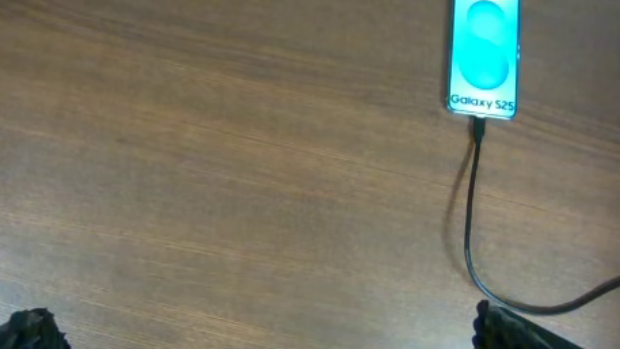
Query: Estimate how far from the lens the spot at column 495, row 110 is.
Result: Approx. 17.6 inches
Query: i need the depth for the spot at column 206, row 120
Result: Approx. 15.7 inches
Query: Measure the spot at column 429, row 303 to the spot at column 495, row 110, straight line.
Result: Approx. 7.8 inches
Query: What's the depth to the spot at column 164, row 37?
Result: Approx. 15.9 inches
Query: Need depth of the spot at column 569, row 141 from the camera.
Result: Approx. 18.3 inches
